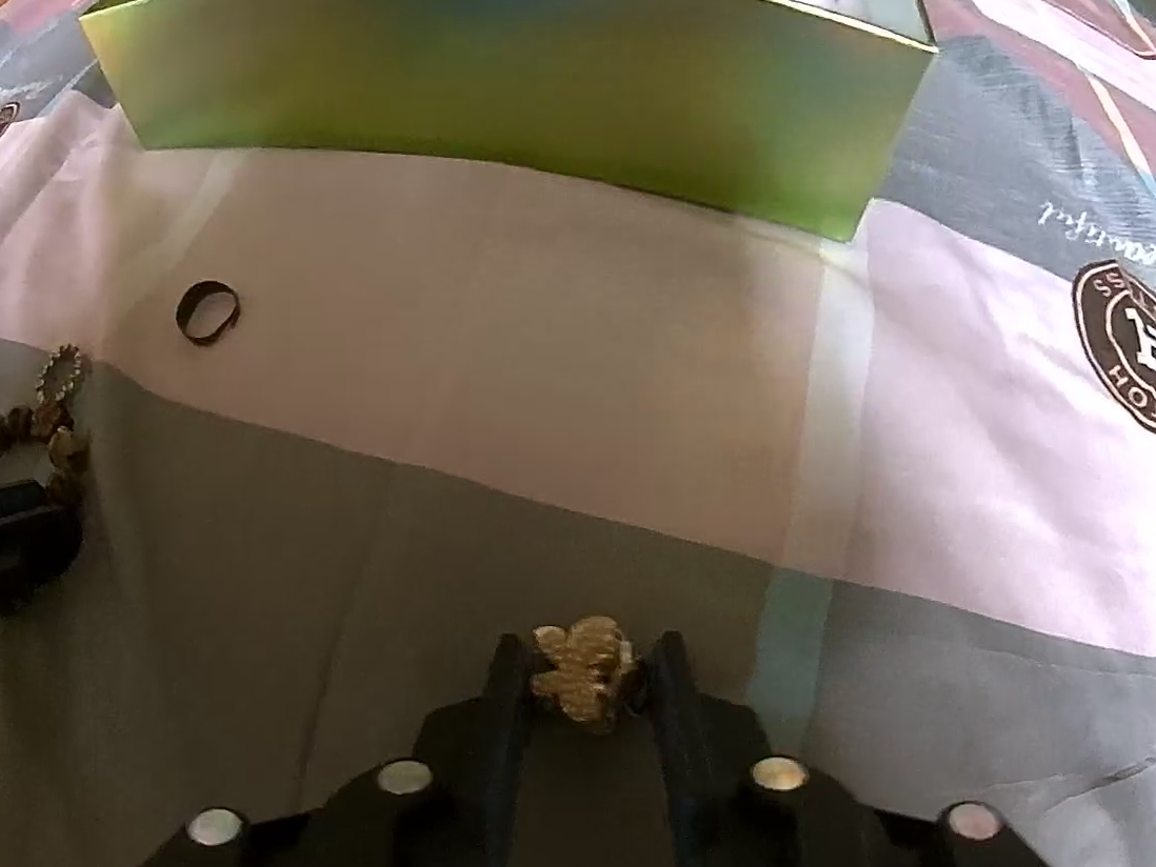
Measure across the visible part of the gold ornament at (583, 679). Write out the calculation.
Actual size ≈ 2.1 cm
Edge pixels: (581, 727), (586, 616)
Size in the image = √((586 − 581)² + (727 − 616)²) = 111 px
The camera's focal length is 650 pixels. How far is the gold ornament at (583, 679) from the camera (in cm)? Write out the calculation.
Distance = focal length × actual size / size in the image = 650 × 2.1 / 111 = 12.3 cm
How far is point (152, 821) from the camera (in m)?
0.106
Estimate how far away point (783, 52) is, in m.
0.123
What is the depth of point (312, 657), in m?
0.125
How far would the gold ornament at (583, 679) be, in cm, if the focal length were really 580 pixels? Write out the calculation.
Distance = focal length × actual size / size in the image = 580 × 2.1 / 111 = 11.0 cm
